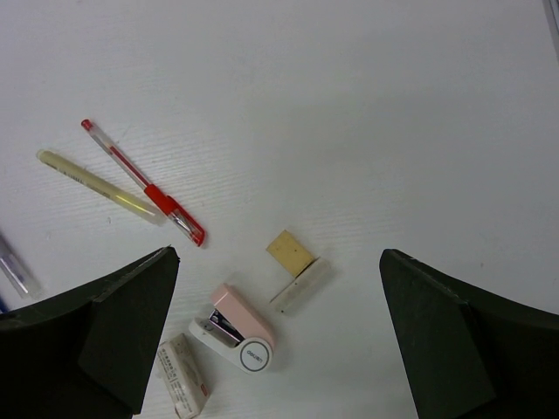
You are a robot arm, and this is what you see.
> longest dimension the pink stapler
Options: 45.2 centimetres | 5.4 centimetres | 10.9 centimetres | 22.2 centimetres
5.4 centimetres
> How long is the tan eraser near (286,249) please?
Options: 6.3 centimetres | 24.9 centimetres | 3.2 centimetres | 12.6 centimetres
3.2 centimetres
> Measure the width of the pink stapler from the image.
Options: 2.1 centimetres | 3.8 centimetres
3.8 centimetres
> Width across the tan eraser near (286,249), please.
2.1 centimetres
